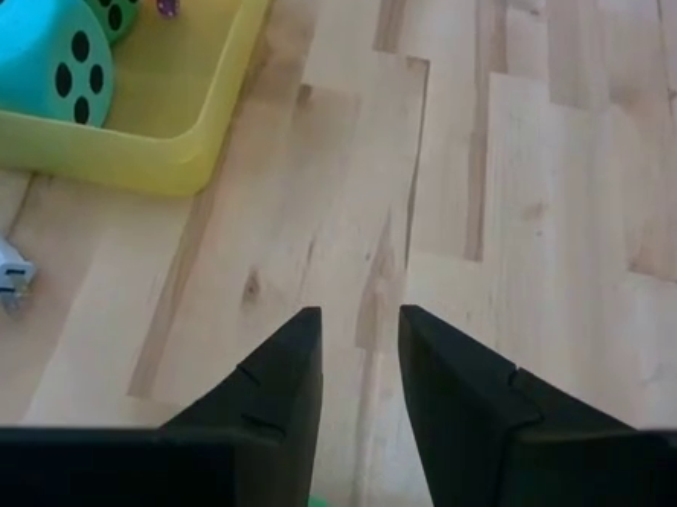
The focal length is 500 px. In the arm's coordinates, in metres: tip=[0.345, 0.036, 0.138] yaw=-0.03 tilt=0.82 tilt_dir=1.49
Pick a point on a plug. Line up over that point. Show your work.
Plug: pixel (11, 271)
Where the gripper would land: (325, 414)
Error right in the image ~ -0.160 m
Error up in the image ~ 0.066 m
Image right, in the arm's axes = (cos(yaw), sin(yaw)) = (cos(-0.03), sin(-0.03)) = (1.000, -0.030)
Image up, in the arm's axes = (-sin(yaw), cos(yaw)) = (0.030, 1.000)
Move = error right * image right + error up * image up = -0.160 * (1.000, -0.030) + 0.066 * (0.030, 1.000) = (-0.158, 0.071) m
New position = tip + move = (0.345, 0.036) + (-0.158, 0.071) = (0.187, 0.107) m
Length of the move = sqrt((-0.158)**2 + 0.071**2) = 0.173 m
Lined up to begin with (within 0.02 m)? 0.173 >= 0.02, so no
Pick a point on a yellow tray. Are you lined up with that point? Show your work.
Yellow tray: pixel (150, 154)
Where the gripper would land: (325, 414)
Error right in the image ~ -0.089 m
Error up in the image ~ 0.116 m
Image right, in the arm's axes = (cos(yaw), sin(yaw)) = (cos(-0.03), sin(-0.03)) = (1.000, -0.030)
Image up, in the arm's axes = (-sin(yaw), cos(yaw)) = (0.030, 1.000)
Move = error right * image right + error up * image up = -0.089 * (1.000, -0.030) + 0.116 * (0.030, 1.000) = (-0.086, 0.119) m
New position = tip + move = (0.345, 0.036) + (-0.086, 0.119) = (0.259, 0.155) m
Length of the move = sqrt((-0.086)**2 + 0.119**2) = 0.147 m
Lined up (within 0.02 m)? 0.147 >= 0.02, so no
